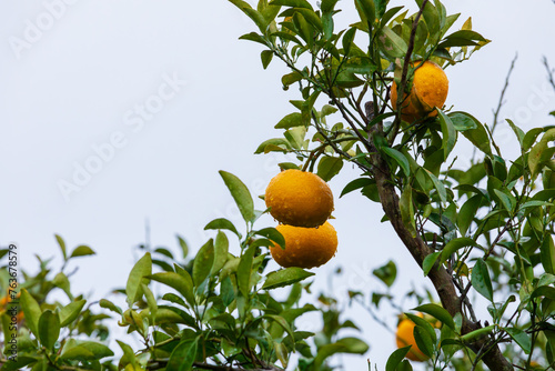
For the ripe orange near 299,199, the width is 2.9 in.
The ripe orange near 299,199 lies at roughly 37.5 in from the camera.
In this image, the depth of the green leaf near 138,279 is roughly 35.4 in.
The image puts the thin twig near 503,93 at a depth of 52.6 in.
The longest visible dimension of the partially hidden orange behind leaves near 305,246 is 3.0 in.
